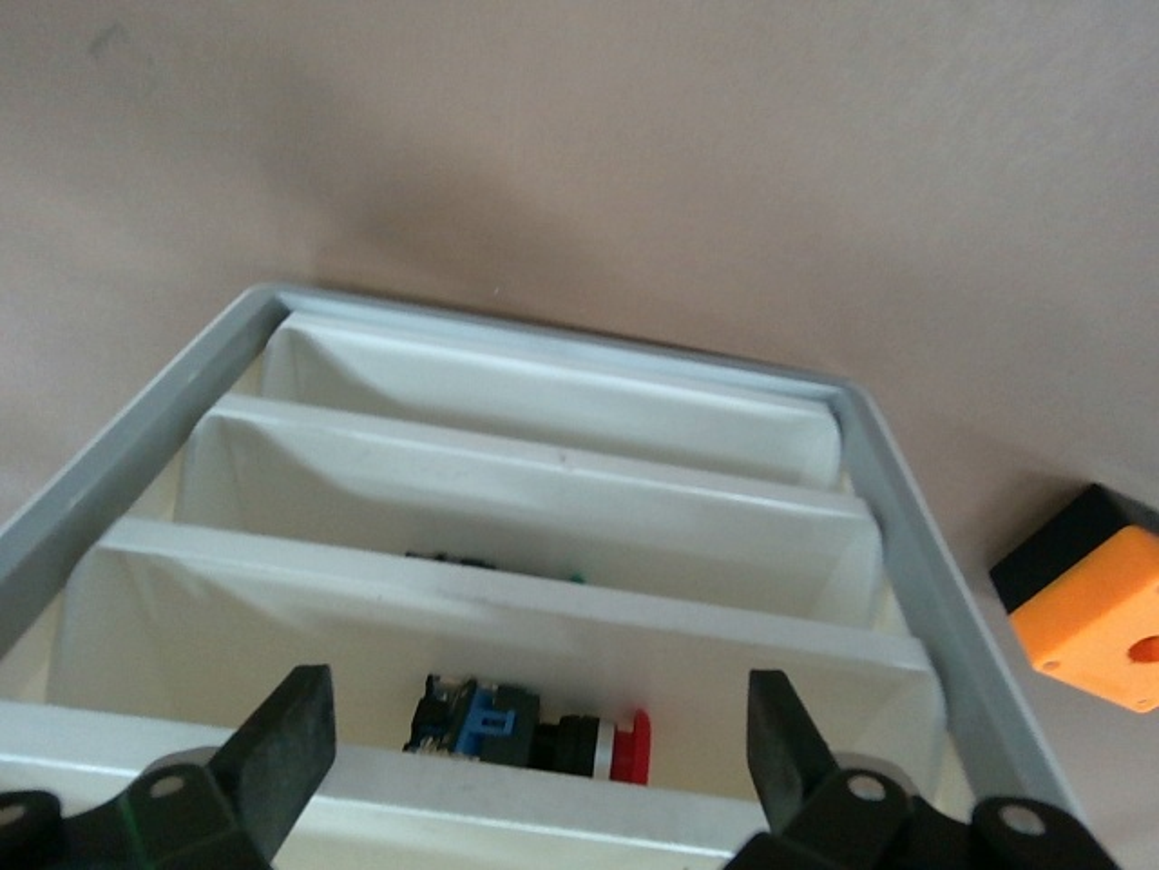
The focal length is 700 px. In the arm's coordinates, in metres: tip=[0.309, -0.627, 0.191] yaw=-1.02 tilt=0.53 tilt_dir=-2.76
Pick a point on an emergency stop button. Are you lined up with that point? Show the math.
Emergency stop button: at (529, 724)
Where the gripper would land: (599, 345)
Gap right in the image ≈ -0.012 m
Gap up in the image ≈ -0.060 m
Image right, in the arm's axes = (cos(yaw), sin(yaw)) = (cos(-1.02), sin(-1.02)) = (0.523, -0.852)
Image up, in the arm's axes = (-sin(yaw), cos(yaw)) = (0.852, 0.523)
Move = gap right * image right + gap up * image up = -0.012 * (0.523, -0.852) + (-0.060) * (0.852, 0.523) = (-0.057, -0.021) m
Goal = tip + move = (0.309, -0.627) + (-0.057, -0.021) = (0.252, -0.648) m
Distance to move = sqrt((-0.057)^2 + (-0.021)^2) = 0.061 m
Lined up (within 0.02 m)? 0.061 >= 0.02, so no
